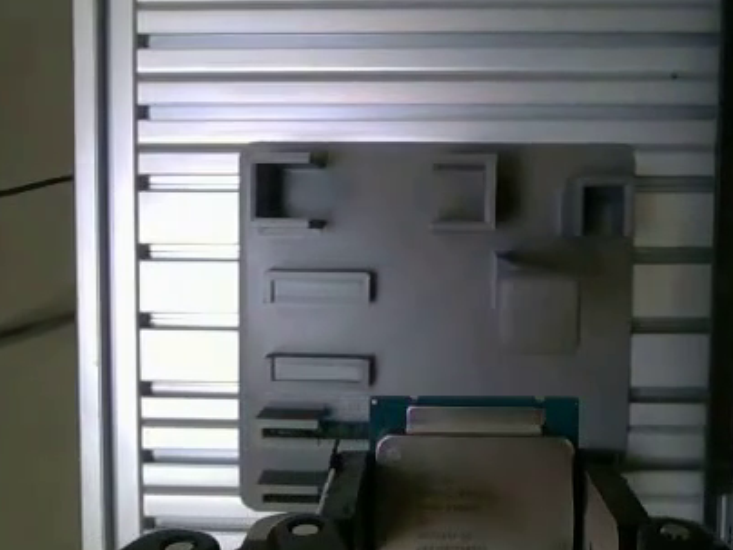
Question: I'd like to know which is nearer the camera: the cpu at (472, 467) or the grey fixture plate at (436, 342).
Answer: cpu

Question: Can you tell if the surface at (49, 356) is closer to the camera than the surface at (679, 392)? True or false?
Answer: False

Question: How far away from the viewer does the surface at (650, 287) sit, in inches? Number only.
Answer: 15.3

Question: What's the range from the camera to the surface at (129, 400), in inches? Number only.
Answer: 16.8

Question: how far between the cpu at (472, 467) and the grey fixture plate at (436, 342)
In inches, please. Number only.
Answer: 9.7

